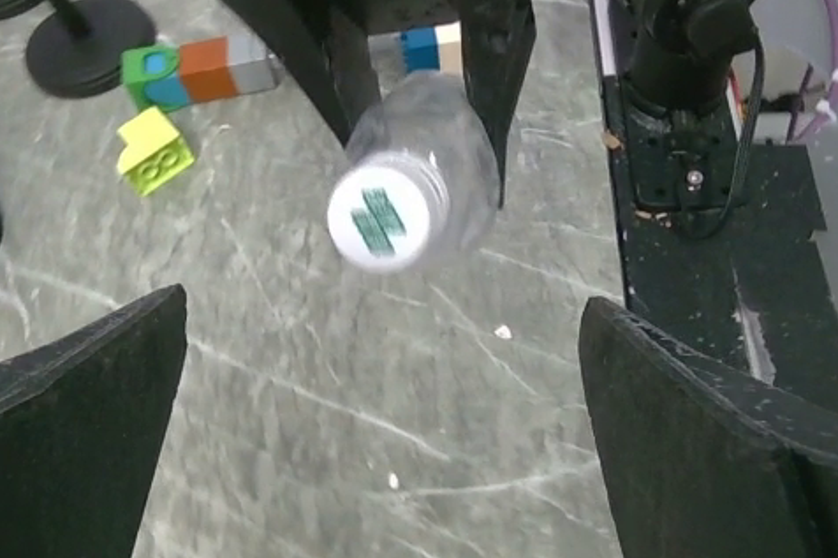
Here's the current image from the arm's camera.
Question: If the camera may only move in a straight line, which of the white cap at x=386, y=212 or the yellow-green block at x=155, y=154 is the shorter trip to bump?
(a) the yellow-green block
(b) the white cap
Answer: b

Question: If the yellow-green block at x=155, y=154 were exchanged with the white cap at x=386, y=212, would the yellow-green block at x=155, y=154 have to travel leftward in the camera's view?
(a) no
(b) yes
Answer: a

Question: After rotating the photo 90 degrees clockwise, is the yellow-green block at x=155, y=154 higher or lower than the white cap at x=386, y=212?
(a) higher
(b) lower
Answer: a

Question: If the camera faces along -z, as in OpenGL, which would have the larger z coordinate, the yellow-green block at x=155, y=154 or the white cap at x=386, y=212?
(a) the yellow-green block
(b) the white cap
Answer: b

